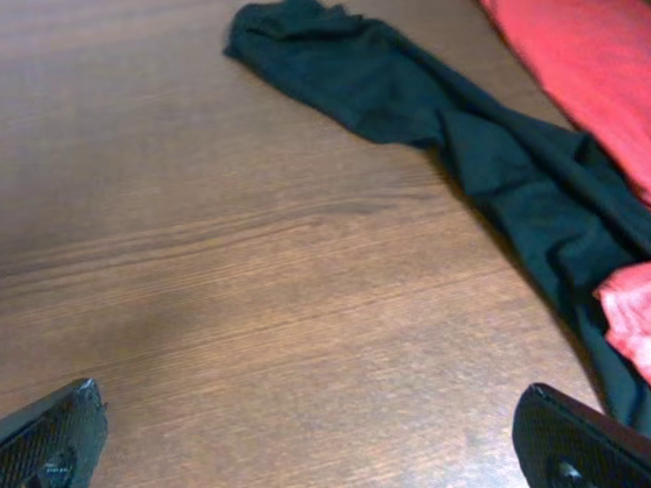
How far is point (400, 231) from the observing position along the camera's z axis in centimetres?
35.3

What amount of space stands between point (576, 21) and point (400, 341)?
40.7 cm

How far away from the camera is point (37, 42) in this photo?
0.450 meters

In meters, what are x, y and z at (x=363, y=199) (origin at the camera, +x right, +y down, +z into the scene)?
(0.031, -0.036, 0.366)

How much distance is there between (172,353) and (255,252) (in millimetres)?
94

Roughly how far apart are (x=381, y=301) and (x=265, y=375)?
9.7cm

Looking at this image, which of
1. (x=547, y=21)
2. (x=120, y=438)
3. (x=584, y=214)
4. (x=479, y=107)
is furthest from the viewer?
(x=547, y=21)

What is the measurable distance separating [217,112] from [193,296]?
0.185 metres

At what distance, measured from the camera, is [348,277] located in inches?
13.05

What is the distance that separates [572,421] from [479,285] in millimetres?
265

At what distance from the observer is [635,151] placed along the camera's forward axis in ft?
1.282

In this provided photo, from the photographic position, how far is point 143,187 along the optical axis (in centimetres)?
36.4

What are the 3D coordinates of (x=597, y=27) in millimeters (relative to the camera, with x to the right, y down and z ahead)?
(283, -226, 469)

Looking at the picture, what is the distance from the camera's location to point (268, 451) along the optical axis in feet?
0.889

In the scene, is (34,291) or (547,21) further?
(547,21)

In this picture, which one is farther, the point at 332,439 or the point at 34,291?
the point at 34,291

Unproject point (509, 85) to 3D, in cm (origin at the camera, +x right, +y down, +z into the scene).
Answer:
(18.2, -15.8, 44.4)

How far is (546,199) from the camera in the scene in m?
0.348

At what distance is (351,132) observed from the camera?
0.401 m

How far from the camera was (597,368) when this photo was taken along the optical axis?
30.1 cm

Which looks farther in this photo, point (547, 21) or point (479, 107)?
point (547, 21)

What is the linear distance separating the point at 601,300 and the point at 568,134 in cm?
17.3

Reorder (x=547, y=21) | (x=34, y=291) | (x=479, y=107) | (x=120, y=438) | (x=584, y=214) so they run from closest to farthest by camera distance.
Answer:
(x=120, y=438) < (x=34, y=291) < (x=584, y=214) < (x=479, y=107) < (x=547, y=21)
